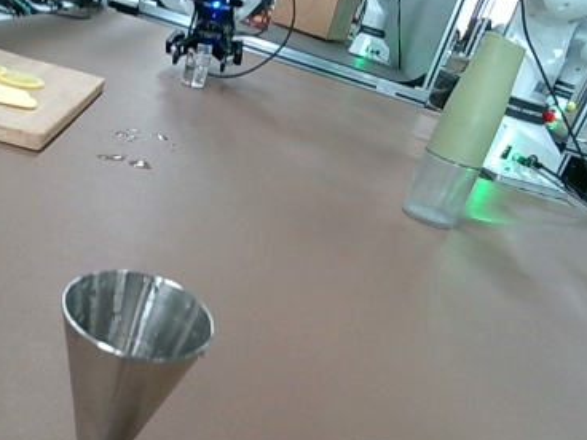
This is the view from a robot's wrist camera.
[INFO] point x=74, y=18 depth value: 145.3 centimetres
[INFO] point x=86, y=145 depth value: 64.7 centimetres
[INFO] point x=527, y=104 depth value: 120.1 centimetres
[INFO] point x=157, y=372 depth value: 17.4 centimetres
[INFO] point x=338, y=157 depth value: 98.2 centimetres
